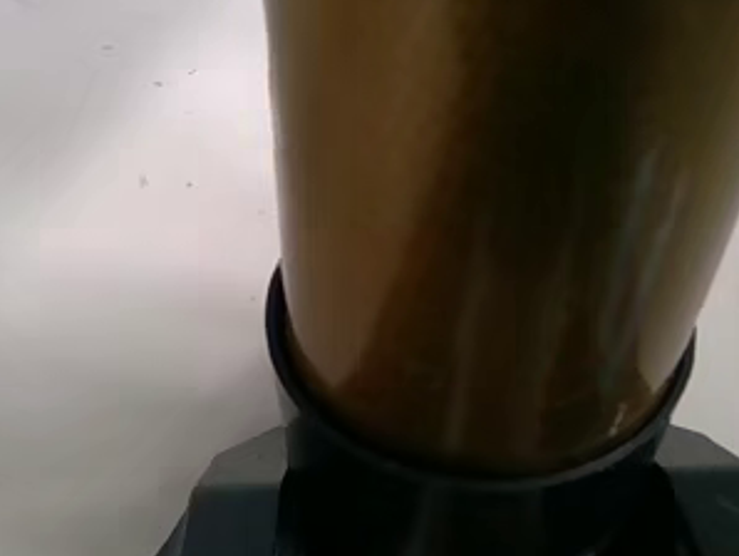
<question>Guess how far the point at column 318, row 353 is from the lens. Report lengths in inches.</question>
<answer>2.6 inches</answer>
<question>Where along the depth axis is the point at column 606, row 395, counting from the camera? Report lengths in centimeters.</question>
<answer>6.2 centimeters</answer>
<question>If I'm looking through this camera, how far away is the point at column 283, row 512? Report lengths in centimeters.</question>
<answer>7.1 centimeters</answer>
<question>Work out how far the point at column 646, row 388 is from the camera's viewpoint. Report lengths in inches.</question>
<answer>2.5 inches</answer>
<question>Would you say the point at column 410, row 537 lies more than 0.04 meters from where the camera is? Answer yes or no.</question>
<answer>yes</answer>
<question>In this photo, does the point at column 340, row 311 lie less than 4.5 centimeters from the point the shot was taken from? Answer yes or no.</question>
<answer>no</answer>
